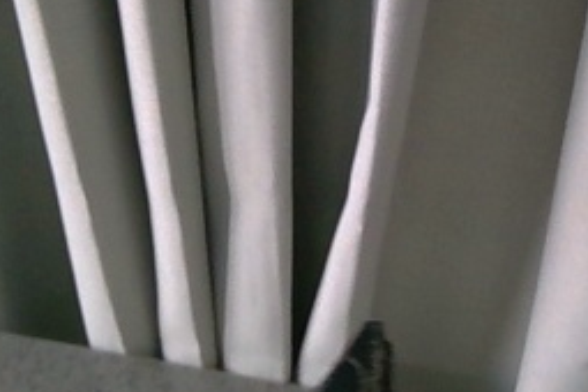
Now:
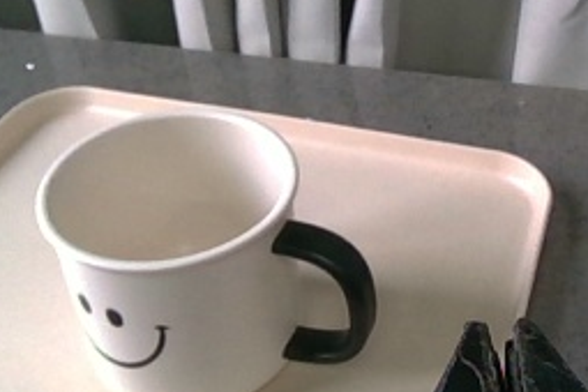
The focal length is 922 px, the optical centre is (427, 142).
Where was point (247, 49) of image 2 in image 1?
[172, 356]
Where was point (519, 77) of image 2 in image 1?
out of view
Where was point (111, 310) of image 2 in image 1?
out of view
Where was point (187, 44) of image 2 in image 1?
[96, 344]
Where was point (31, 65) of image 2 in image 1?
out of view
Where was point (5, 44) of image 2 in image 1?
out of view
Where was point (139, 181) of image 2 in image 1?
out of view
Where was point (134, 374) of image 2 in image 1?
out of view
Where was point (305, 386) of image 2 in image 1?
out of view
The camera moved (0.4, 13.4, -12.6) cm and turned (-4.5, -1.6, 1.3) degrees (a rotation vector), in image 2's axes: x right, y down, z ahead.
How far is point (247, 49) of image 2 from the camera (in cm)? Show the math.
Match in image 1: (172, 356)
Lens distortion: small
With the camera's turn undone = (172, 356) rotated by (4.5, 1.6, -1.3) degrees = (207, 285)
Disparity in y = 285 - 49 = 236 px
Pixels from centre = 285 - 142 = 143 px
Depth = (focal length * move down - pixels from centre * move ahead) / disparity = (922 * 13.4 - 143 * (-12.6)) / 236 = (12354.8 - (-1801.8)) / 236 = 14156.6 / 236 = 60.0 cm
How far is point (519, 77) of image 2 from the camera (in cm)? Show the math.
Match in image 1: out of view, so can't triangulate
Depth by eye ≈ 56.8 cm
